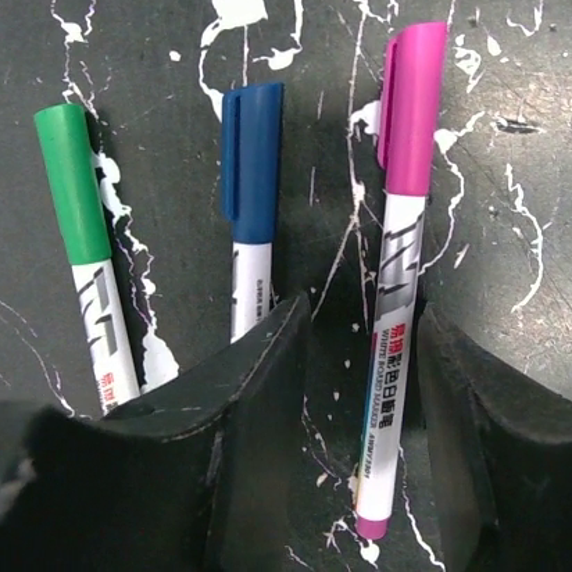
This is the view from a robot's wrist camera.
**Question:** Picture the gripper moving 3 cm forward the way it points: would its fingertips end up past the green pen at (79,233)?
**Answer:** yes

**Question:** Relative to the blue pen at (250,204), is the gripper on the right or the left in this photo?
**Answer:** right

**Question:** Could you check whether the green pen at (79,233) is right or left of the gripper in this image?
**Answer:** left

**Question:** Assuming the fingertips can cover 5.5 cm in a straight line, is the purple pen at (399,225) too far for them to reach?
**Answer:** no

